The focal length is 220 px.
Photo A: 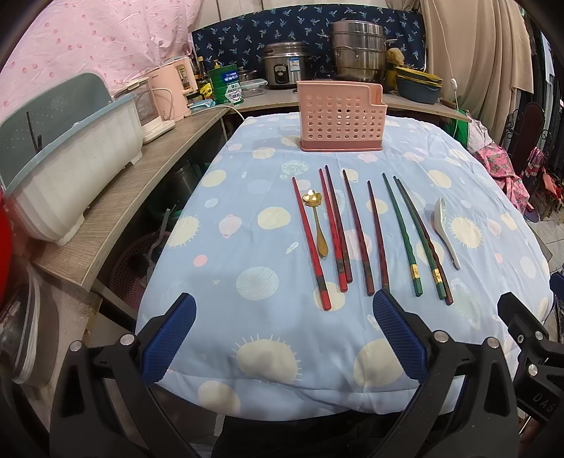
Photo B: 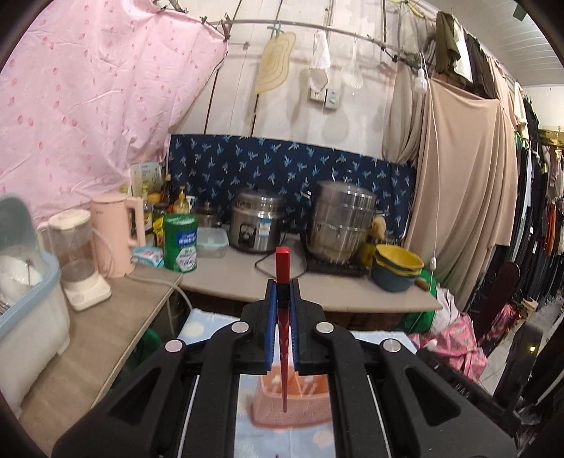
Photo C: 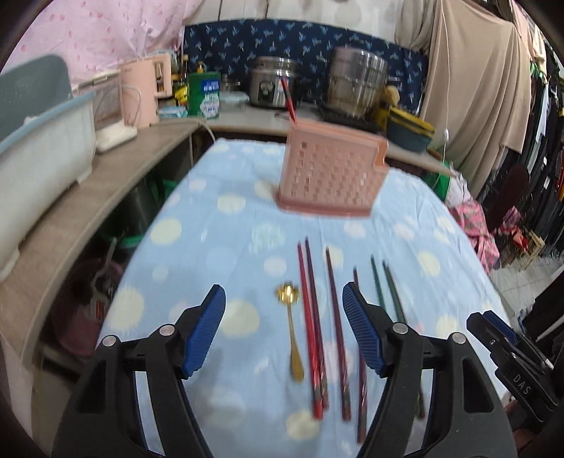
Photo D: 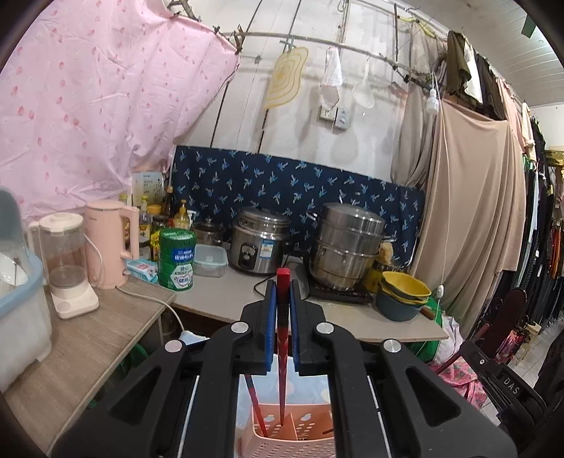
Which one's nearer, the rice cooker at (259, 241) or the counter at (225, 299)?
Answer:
counter
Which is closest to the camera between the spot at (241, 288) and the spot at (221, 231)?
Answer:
spot at (241, 288)
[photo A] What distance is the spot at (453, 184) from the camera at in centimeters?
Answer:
32.1
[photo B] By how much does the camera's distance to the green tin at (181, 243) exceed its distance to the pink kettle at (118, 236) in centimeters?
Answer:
15.3
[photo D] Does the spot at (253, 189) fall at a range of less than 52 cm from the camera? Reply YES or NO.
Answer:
NO.
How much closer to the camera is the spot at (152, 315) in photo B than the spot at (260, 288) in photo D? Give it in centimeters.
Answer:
37.4
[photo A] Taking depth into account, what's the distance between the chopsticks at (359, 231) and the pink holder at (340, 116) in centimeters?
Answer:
24.9
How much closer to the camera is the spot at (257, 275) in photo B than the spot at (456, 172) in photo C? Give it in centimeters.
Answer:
14.3
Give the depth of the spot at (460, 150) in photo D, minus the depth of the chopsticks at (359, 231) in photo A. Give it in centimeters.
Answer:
59.8
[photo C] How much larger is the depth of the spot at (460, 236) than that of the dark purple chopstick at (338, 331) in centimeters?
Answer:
18.4
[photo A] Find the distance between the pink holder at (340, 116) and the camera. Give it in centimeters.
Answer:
37.8
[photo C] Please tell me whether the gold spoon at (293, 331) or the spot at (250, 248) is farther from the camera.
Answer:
spot at (250, 248)
